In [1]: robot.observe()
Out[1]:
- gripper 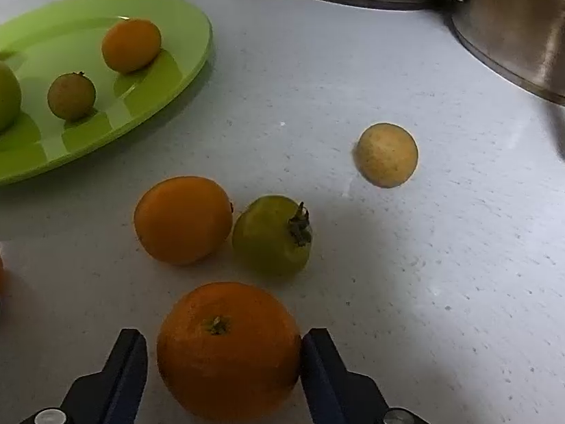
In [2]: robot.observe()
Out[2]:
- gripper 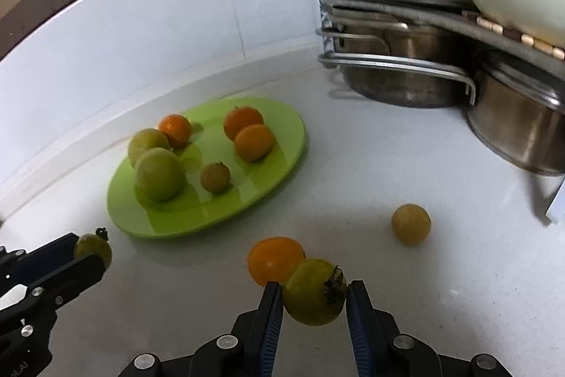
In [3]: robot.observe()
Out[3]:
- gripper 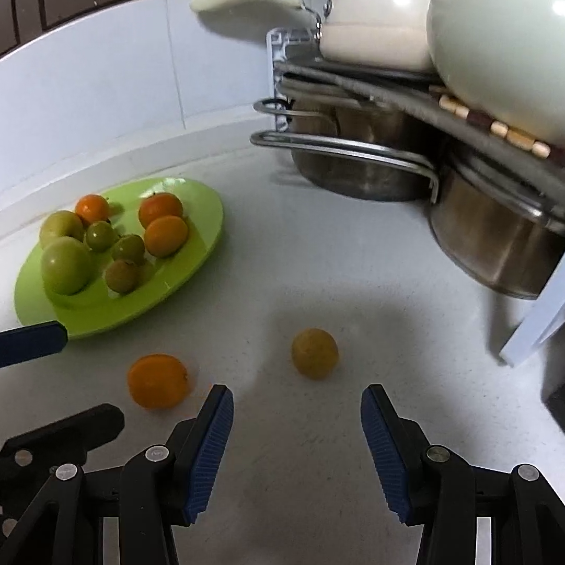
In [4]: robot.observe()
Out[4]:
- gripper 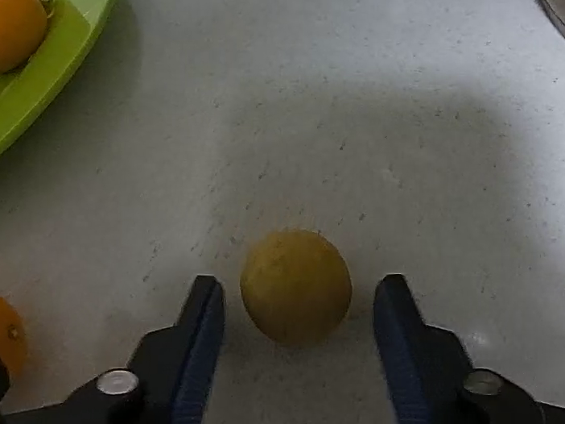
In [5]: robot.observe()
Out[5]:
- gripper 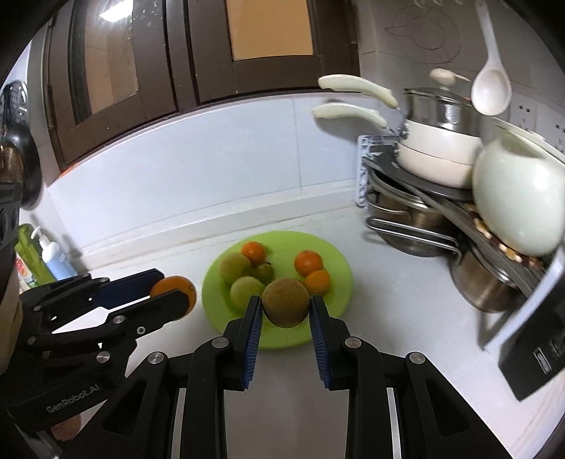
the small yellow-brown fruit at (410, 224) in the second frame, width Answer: approx. 28 mm
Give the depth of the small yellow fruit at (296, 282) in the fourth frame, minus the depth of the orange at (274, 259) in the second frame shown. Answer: -50 mm
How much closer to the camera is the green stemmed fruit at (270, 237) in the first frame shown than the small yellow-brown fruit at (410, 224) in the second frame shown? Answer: 34 mm
